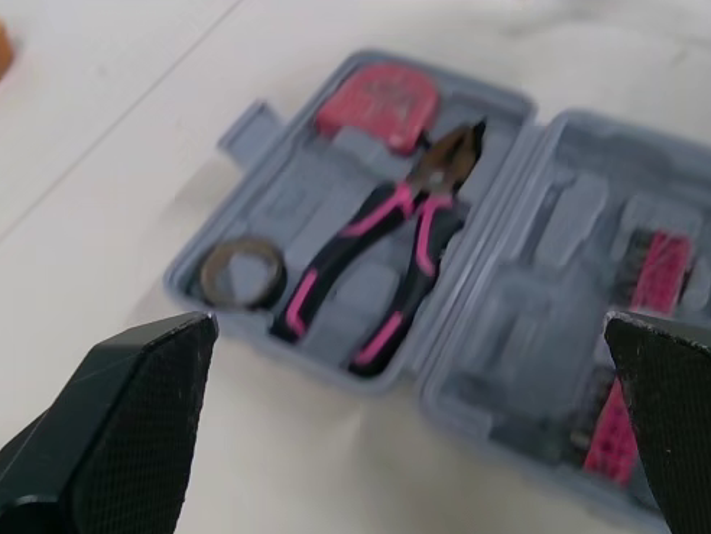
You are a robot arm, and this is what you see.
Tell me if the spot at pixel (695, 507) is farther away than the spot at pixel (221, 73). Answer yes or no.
No.
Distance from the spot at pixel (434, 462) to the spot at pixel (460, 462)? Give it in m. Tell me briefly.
Straight line: 0.010 m.
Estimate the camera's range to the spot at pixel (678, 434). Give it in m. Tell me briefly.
Approximately 0.078 m.
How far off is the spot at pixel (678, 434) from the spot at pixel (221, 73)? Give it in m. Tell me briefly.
Close to 0.371 m.
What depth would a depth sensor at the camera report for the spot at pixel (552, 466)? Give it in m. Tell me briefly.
Somewhere near 0.208 m.
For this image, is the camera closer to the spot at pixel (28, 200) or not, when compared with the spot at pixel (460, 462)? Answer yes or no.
No.
